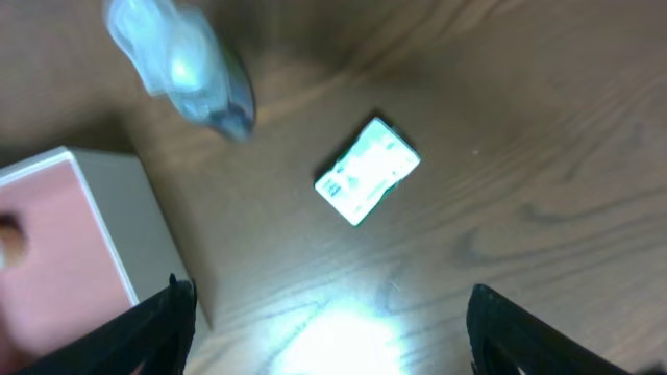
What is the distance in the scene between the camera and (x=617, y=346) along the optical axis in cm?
32.8

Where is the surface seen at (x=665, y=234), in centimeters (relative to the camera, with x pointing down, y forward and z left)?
(4.8, 32.7, -32.7)

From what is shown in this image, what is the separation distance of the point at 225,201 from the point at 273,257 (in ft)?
0.238

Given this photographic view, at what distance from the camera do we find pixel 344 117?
0.330 meters

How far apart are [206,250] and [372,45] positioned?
10.19 inches

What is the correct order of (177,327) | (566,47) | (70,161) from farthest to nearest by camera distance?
(566,47)
(70,161)
(177,327)

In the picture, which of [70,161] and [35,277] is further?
[35,277]

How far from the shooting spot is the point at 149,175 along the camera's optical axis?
0.332m

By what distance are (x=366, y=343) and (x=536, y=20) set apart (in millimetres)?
358

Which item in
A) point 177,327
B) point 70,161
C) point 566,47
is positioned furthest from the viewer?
point 566,47

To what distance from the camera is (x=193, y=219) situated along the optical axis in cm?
33.2

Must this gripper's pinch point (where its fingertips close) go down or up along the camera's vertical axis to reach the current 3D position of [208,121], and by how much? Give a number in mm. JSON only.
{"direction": "up", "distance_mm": 84}

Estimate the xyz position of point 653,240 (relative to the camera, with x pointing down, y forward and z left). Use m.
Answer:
(0.053, 0.327, -0.316)

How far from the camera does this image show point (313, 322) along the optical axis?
33.1cm

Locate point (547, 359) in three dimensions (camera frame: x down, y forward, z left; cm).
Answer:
(3.2, 6.1, -4.0)

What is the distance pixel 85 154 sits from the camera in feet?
0.837

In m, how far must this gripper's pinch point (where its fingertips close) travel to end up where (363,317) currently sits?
0.256

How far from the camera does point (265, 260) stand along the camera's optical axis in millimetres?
332

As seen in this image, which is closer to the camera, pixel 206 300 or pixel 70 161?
pixel 70 161

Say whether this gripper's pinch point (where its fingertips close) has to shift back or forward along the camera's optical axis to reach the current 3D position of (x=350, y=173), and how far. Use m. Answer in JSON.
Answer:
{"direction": "forward", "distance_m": 0.208}

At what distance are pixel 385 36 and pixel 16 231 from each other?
16.10 inches

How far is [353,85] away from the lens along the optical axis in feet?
1.083

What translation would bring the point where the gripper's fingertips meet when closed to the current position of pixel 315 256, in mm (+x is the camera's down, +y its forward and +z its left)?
(34, 236, 15)

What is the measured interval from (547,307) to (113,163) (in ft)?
1.390

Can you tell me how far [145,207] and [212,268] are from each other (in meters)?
0.084

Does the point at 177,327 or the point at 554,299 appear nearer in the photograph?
the point at 177,327

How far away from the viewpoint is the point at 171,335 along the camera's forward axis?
82mm
